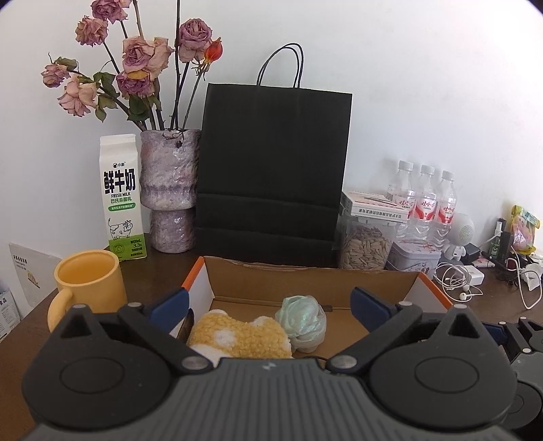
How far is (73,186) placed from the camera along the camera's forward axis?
55.4 cm

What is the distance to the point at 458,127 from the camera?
18.50 inches

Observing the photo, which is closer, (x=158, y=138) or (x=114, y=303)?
(x=114, y=303)

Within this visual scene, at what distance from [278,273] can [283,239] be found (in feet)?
0.418

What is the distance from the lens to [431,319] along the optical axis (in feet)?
0.258

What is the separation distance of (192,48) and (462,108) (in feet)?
2.044

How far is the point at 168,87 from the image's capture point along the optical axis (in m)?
0.461

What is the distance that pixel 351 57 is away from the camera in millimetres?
441

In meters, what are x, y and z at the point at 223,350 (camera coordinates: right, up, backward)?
(-0.043, -0.113, -0.209)

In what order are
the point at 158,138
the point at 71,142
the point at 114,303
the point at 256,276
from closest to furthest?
the point at 114,303 → the point at 256,276 → the point at 158,138 → the point at 71,142

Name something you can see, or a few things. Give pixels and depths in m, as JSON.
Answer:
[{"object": "black paper bag", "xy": [272, 183], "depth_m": 0.431}, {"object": "plush toy", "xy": [238, 336], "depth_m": 0.223}, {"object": "milk carton", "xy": [120, 200], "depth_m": 0.391}, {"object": "box", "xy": [305, 282], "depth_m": 0.342}, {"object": "yellow mug", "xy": [88, 285], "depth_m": 0.227}]

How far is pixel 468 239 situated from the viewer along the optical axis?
49.1 centimetres

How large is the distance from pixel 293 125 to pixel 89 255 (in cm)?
37.6

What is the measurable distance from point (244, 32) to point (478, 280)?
756 mm

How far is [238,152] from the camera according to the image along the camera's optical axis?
1.374 feet

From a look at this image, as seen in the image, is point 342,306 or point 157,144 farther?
point 157,144

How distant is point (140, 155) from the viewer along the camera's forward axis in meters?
0.420

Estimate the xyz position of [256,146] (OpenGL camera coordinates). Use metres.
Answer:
(-0.024, 0.135, -0.414)
